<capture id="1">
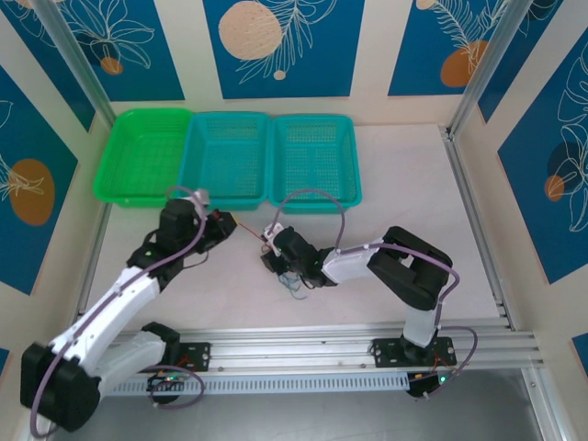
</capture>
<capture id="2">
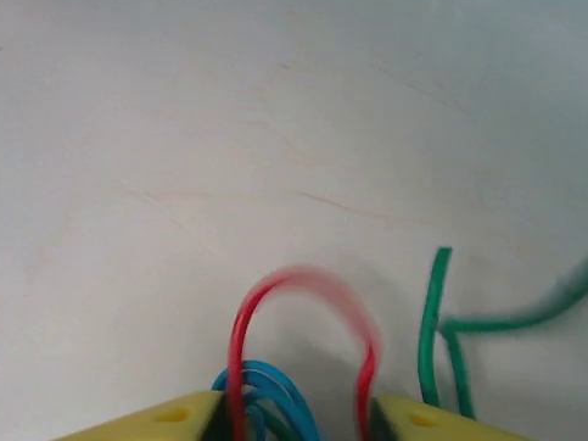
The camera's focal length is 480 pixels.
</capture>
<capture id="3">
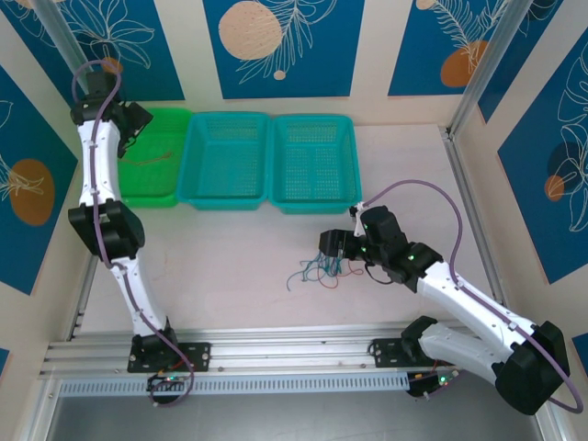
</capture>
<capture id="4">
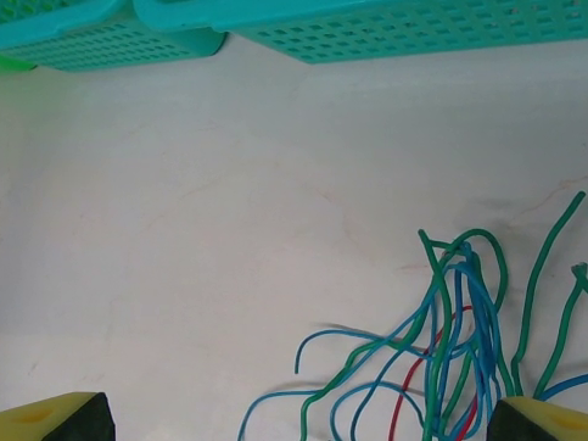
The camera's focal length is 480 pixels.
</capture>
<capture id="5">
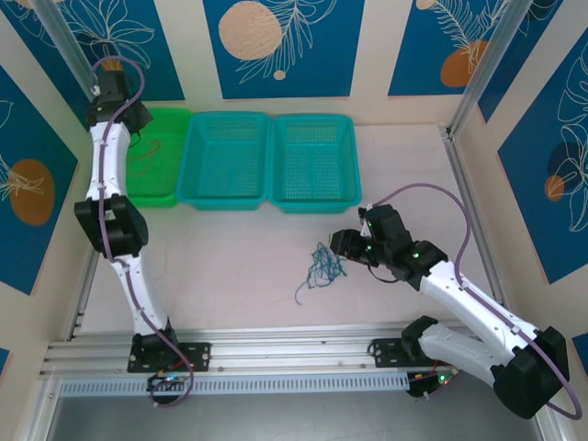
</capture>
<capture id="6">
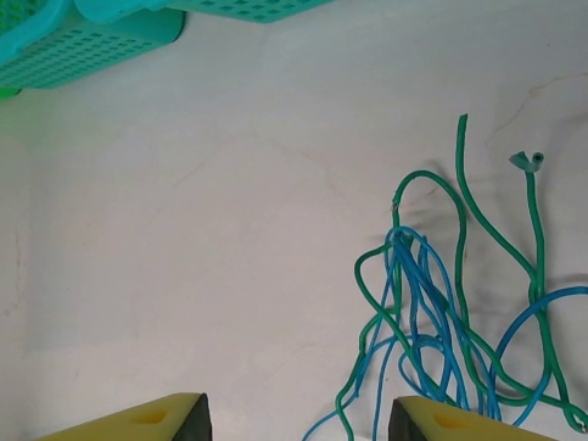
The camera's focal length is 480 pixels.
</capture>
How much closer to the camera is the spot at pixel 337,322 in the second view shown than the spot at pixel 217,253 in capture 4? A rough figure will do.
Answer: 194 mm.
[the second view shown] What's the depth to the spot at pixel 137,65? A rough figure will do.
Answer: Approximately 157 mm.
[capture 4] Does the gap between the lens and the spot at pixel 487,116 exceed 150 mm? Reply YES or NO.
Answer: YES.
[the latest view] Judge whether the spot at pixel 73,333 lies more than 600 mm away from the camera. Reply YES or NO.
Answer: NO.
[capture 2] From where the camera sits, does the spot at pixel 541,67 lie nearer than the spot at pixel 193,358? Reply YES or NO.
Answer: NO.
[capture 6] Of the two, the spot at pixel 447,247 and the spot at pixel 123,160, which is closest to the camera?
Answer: The spot at pixel 447,247.
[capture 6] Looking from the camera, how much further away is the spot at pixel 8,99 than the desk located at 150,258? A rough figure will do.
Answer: Approximately 177 mm.
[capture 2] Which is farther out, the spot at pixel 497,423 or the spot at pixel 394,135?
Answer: The spot at pixel 394,135.
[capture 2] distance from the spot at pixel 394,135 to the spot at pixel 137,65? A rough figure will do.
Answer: Approximately 85 mm.
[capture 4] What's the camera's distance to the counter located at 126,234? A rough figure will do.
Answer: Approximately 364 mm.
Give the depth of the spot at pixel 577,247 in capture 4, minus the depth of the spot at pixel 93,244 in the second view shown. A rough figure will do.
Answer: 72 mm.
